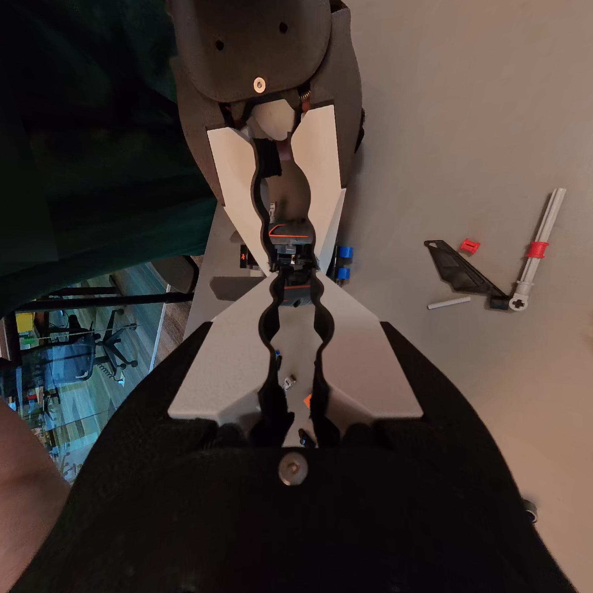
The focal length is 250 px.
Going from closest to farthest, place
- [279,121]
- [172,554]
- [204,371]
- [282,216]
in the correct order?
1. [172,554]
2. [204,371]
3. [279,121]
4. [282,216]

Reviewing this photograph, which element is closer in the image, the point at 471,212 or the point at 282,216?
the point at 471,212

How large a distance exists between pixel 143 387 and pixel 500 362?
18.0cm

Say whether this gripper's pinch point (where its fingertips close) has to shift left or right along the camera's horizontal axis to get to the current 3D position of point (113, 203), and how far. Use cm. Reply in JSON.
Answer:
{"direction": "left", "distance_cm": 17.3}

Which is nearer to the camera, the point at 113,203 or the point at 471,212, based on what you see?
the point at 471,212

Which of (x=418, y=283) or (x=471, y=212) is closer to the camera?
(x=471, y=212)

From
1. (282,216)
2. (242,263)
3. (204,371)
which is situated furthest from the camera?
(282,216)

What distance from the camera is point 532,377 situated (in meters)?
0.137

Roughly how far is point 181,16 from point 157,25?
0.186 metres

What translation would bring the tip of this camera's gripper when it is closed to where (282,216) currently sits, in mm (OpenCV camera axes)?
(-15, -64, 94)

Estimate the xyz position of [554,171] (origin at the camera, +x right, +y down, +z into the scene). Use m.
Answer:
(0.132, -0.064, 0.128)

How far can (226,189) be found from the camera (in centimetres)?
15.0

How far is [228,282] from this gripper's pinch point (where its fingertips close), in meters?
0.060

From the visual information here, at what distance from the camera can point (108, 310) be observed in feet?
9.526

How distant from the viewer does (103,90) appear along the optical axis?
0.204 m

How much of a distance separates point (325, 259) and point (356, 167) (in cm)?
8.4

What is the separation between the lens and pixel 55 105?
0.186 metres

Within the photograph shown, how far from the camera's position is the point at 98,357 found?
293.7 cm

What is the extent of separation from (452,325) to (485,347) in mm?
21

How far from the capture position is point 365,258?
0.195 meters

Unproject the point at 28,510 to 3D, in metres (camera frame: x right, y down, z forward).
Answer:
(-0.199, 0.159, 0.185)

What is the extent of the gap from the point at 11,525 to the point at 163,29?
42.3 cm

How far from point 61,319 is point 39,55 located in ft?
12.214

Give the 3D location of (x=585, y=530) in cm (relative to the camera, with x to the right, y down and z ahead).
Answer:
(14.8, 12.0, 12.7)

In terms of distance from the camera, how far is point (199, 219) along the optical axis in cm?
31.8

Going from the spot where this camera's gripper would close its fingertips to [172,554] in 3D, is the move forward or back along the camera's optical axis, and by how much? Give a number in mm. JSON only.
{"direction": "back", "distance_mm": 113}

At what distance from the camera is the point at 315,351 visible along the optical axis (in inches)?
9.06
